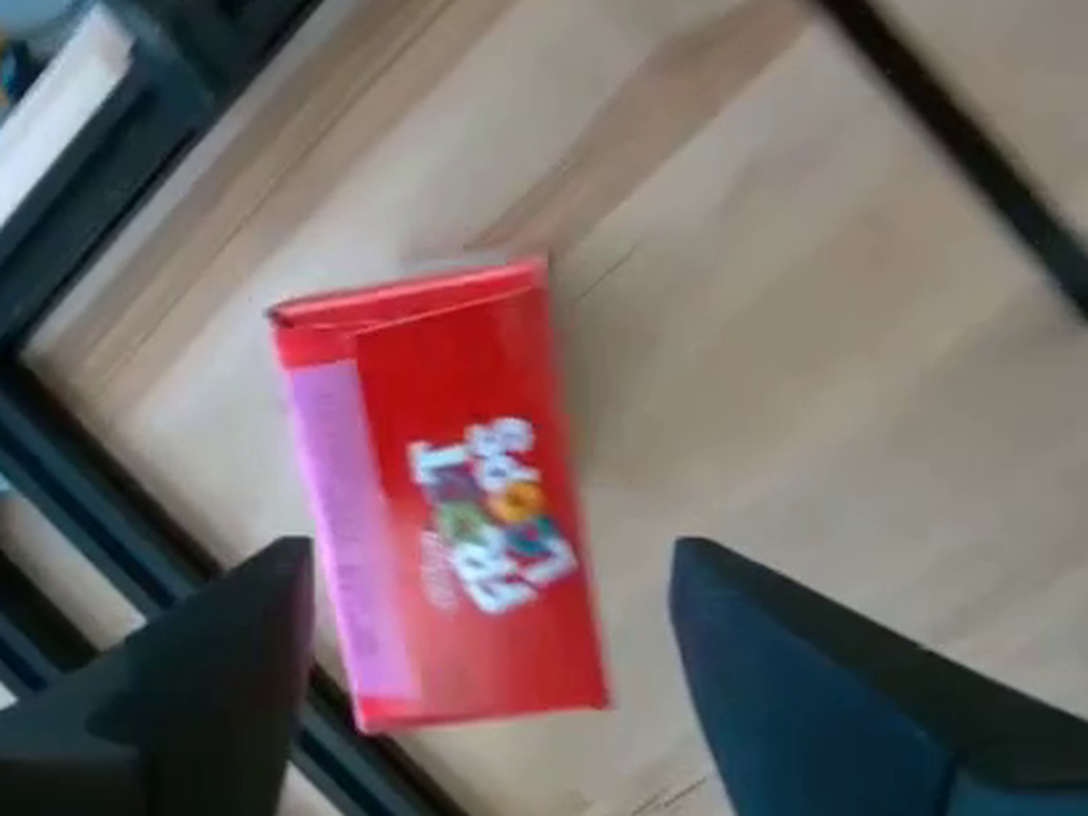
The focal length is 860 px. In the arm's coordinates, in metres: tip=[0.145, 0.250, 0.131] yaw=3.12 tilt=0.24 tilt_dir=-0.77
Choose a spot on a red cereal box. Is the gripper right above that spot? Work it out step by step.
Red cereal box: pixel (443, 488)
Where the gripper would land: (514, 550)
Gap right in the image ≈ -0.010 m
Gap up in the image ≈ 0.009 m
Image right, in the arm's axes = (cos(yaw), sin(yaw)) = (cos(3.12), sin(3.12)) = (-1.000, 0.022)
Image up, in the arm's axes = (-sin(yaw), cos(yaw)) = (-0.022, -1.000)
Move = gap right × image right + gap up × image up = -0.010 × (-1.000, 0.022) + 0.009 × (-0.022, -1.000) = (0.010, -0.009) m
Target = tip + move = (0.145, 0.250) + (0.010, -0.009) = (0.155, 0.241) m
Distance to move = √(0.010² + (-0.009)²) = 0.013 m
Lined up (within 0.02 m)? 0.013 < 0.02, so yes
